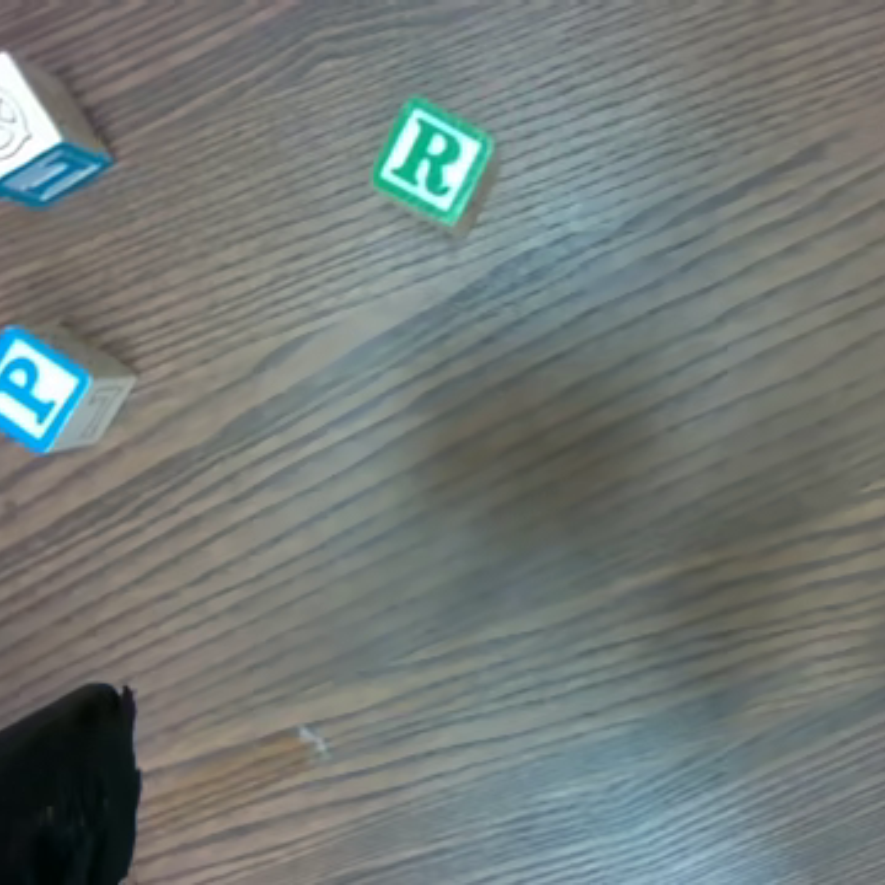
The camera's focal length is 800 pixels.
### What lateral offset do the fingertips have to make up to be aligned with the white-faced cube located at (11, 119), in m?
left by 0.163

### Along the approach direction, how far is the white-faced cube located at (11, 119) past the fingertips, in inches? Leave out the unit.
7.0

